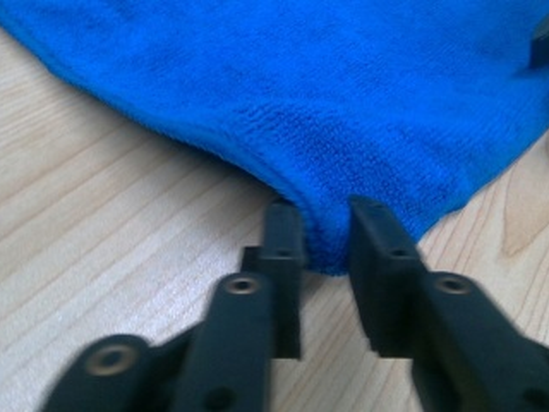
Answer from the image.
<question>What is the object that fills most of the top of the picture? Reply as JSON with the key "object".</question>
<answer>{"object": "cloth"}</answer>
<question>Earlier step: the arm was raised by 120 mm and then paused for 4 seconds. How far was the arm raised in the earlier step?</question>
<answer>120 mm</answer>
<question>How far apart, point to point, are point column 270, row 78 and the blue cloth at column 333, row 95, in meters?</question>
<answer>About 0.026 m.</answer>
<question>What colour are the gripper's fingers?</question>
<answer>The gripper's fingers are black.</answer>
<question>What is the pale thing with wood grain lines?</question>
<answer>A tabletop or similar flat surface</answer>
